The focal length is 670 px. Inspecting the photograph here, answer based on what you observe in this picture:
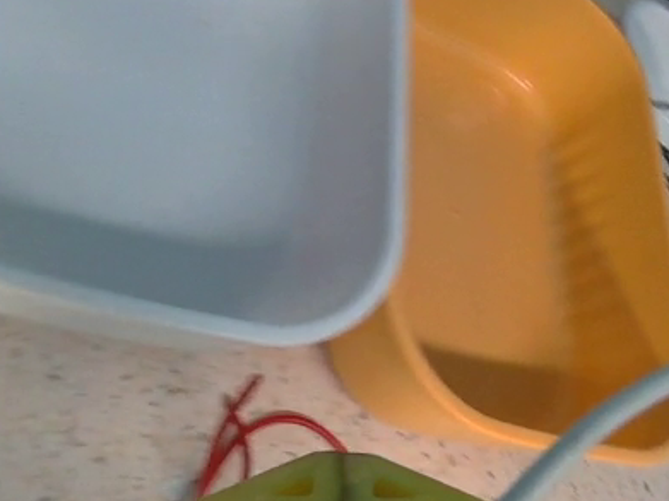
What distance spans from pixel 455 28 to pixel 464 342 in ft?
0.57

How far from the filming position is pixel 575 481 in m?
0.32

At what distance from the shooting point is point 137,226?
0.24 meters

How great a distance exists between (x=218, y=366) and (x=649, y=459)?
0.17 m

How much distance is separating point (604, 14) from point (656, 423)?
0.701 ft

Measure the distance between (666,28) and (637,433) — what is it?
0.28 m

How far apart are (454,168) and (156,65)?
0.16 m

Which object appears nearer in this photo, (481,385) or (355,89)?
(355,89)

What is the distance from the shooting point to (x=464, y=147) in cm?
35.4

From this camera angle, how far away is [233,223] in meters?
0.26

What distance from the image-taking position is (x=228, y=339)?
0.584 feet

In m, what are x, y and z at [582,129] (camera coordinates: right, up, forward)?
(0.139, 0.068, 0.373)

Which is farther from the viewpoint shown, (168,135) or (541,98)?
(541,98)

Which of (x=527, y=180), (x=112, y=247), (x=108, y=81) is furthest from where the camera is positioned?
(x=527, y=180)

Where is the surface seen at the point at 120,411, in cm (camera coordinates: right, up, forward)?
(-7.1, -5.3, 22.1)

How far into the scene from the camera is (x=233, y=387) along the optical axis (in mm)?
245

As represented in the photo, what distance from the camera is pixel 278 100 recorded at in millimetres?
296

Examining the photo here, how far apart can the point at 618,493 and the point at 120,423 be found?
0.823ft

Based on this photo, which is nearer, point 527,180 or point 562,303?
point 562,303

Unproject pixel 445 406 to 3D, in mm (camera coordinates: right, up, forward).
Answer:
(35, -49, 211)

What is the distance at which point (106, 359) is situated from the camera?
0.736 ft

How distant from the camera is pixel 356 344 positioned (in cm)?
24.0

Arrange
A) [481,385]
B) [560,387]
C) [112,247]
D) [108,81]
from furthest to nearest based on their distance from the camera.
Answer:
[560,387] > [481,385] > [108,81] > [112,247]
